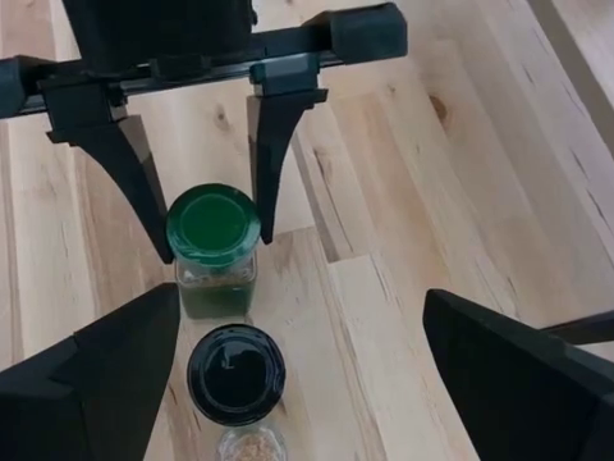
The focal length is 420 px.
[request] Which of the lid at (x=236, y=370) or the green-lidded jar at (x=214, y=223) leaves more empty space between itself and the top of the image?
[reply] the lid
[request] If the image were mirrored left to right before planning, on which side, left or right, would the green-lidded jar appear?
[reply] right
